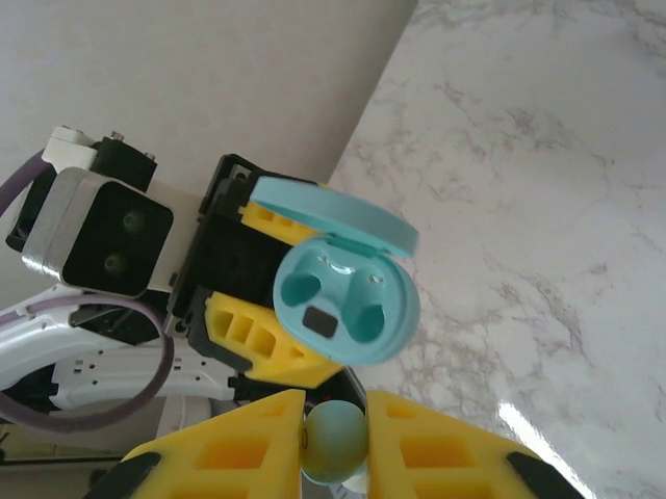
1. please estimate depth for the marbled tabletop near (x=541, y=198)
1. 0.385 m
2. 0.231 m
1
2. Need depth of the spot at pixel (x=395, y=336) from the camera.
1. 0.055 m
2. 0.037 m
3. 0.126 m
4. 0.084 m
3
3. Please give distance of the spot at pixel (x=391, y=422) from the marbled tabletop near (x=541, y=198).
1. 0.223 m
2. 0.619 m
3. 0.372 m
3
4. Work out which of the spot at pixel (x=186, y=32) and the spot at pixel (x=613, y=460) is closer to the camera.
1. the spot at pixel (x=613, y=460)
2. the spot at pixel (x=186, y=32)
1
5. Give me the direct distance from the spot at pixel (x=62, y=374) to the spot at pixel (x=565, y=110).
1. 1.111 m
2. 0.298 m
3. 0.576 m
4. 0.155 m
3
6. If you measured straight from the spot at pixel (x=613, y=460) to the spot at pixel (x=395, y=336) with a ruler, what would you get?
1. 0.278 m
2. 0.424 m
1
